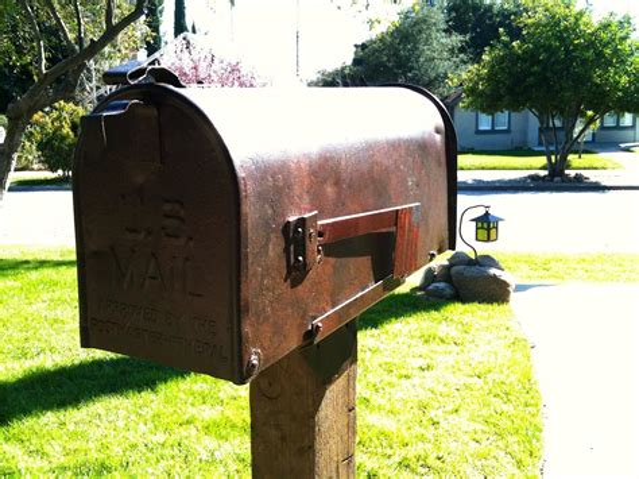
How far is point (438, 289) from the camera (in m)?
6.168
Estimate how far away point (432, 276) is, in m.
6.391
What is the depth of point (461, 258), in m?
6.551
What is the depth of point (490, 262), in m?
6.439
